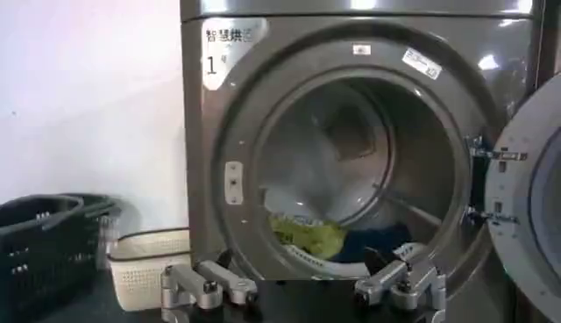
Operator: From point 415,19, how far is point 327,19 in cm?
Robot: 7.5
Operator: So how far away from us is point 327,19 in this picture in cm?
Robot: 23.7
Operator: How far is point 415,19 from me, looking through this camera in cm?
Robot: 24.0
